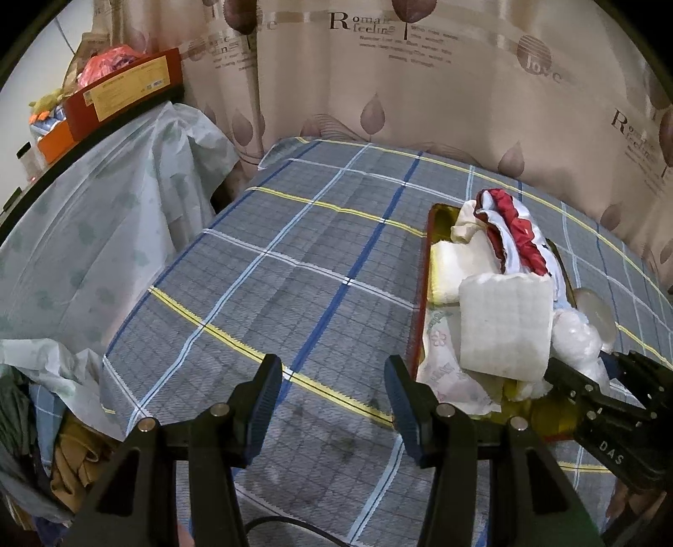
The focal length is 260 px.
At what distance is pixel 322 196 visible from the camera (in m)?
0.36

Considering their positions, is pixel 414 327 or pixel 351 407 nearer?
pixel 351 407

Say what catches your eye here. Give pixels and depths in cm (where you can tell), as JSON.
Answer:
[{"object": "tray", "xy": [420, 295], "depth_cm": 20.4}, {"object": "curtain", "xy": [420, 84], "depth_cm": 33.3}, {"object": "bag", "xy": [576, 341]}, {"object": "foam block", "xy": [504, 324], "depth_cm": 14.6}, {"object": "covered counter", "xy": [104, 219]}]

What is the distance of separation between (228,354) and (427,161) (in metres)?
0.46

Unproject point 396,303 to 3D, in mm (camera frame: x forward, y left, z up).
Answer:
(247, -63, -13)

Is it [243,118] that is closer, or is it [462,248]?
[462,248]

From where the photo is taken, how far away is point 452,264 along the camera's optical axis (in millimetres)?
205

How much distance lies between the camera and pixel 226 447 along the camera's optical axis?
6.2 centimetres

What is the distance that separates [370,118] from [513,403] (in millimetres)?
531

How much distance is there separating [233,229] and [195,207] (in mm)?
490

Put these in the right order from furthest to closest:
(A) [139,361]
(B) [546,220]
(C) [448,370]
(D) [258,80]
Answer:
(D) [258,80] > (B) [546,220] > (A) [139,361] > (C) [448,370]

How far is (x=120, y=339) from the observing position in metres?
0.22

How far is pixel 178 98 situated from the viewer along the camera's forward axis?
0.50 metres

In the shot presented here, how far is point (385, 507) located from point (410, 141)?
56.4 cm

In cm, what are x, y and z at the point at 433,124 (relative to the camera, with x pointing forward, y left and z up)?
(38.8, -19.1, 31.3)

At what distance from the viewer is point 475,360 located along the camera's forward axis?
6.69 inches

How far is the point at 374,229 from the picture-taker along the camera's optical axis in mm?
311

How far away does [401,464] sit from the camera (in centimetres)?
15.8
